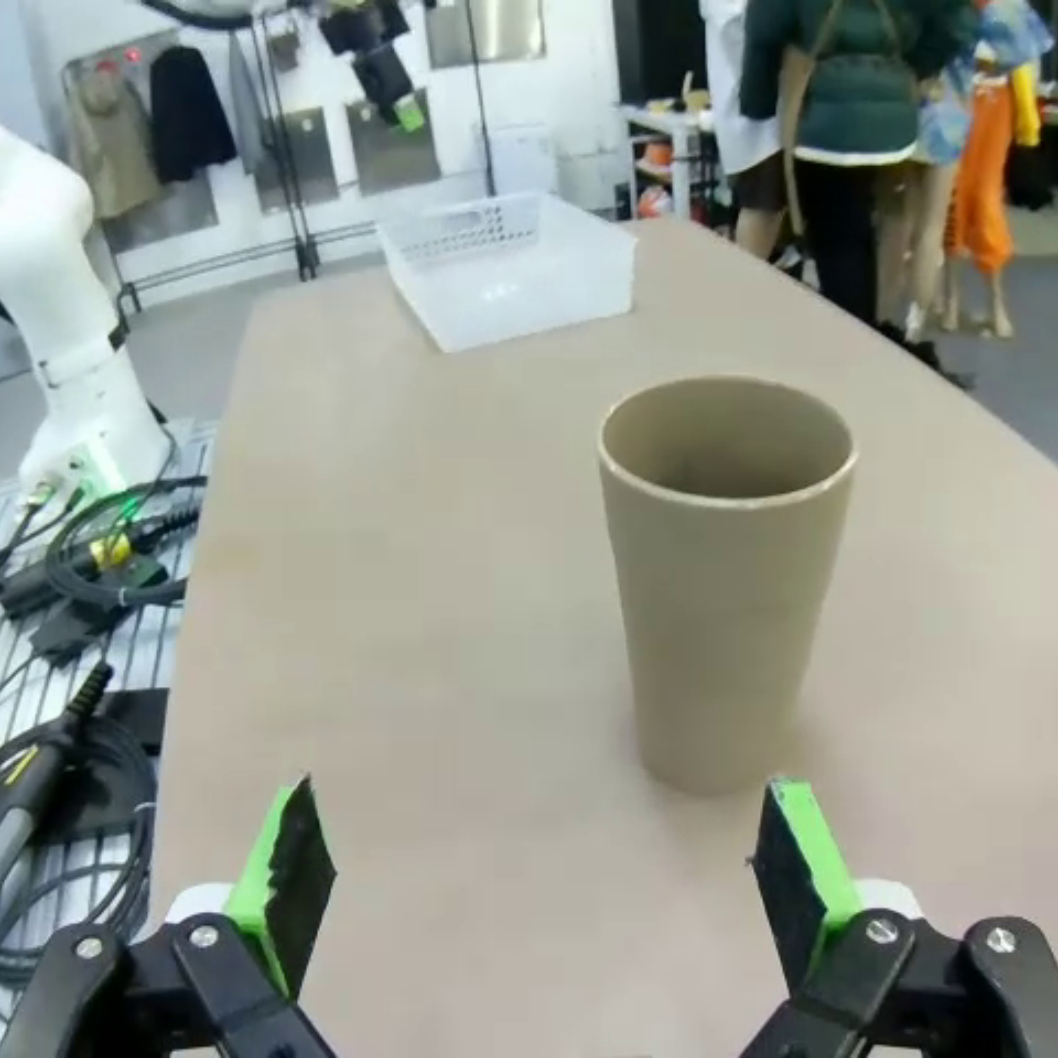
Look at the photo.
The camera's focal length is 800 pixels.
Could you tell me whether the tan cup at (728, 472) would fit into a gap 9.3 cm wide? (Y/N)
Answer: Y
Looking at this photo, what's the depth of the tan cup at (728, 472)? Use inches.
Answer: 11.7 in
